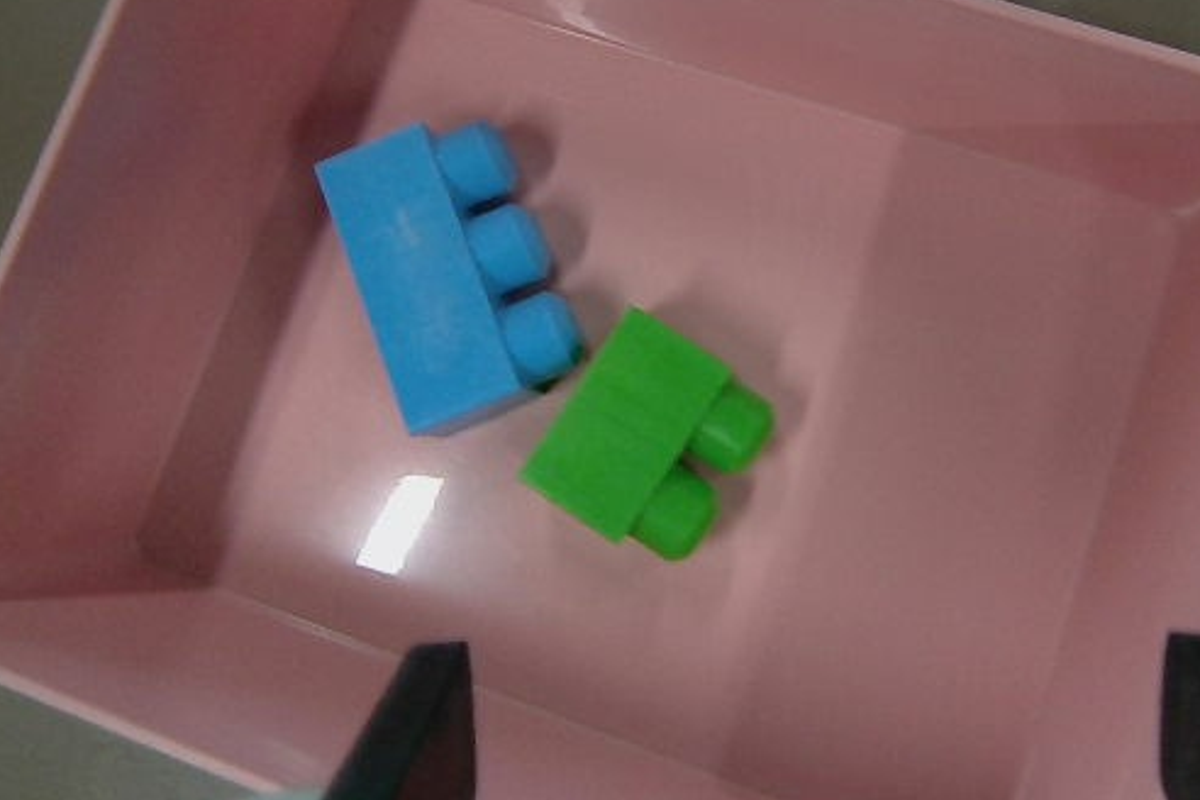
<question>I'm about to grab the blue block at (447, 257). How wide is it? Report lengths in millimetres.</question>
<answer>58 mm</answer>
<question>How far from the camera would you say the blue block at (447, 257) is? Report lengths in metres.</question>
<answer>0.357 m</answer>
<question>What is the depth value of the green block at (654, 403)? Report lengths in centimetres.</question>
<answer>34.8 cm</answer>
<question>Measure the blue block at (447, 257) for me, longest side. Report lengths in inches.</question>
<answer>3.7 in</answer>
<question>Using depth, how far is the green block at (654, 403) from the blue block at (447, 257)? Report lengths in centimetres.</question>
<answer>8.0 cm</answer>
